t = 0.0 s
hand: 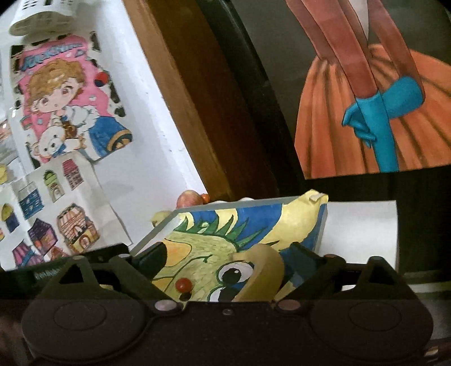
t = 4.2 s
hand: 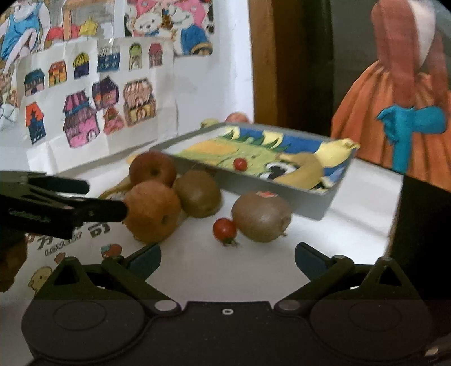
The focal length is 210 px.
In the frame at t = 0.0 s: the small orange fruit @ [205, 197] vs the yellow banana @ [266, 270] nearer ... the yellow banana
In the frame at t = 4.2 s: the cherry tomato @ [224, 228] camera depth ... 8.5 in
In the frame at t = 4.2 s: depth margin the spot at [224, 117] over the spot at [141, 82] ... 8.6 in
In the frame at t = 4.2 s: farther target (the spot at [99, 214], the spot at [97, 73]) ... the spot at [97, 73]
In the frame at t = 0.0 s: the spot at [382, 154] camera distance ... 17.9 in
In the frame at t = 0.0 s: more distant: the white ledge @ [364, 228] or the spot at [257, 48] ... the spot at [257, 48]
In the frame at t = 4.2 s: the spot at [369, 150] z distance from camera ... 23.2 in
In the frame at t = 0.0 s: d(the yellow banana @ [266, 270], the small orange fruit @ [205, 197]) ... 14.3 in
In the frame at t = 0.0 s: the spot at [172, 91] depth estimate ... 17.4 in
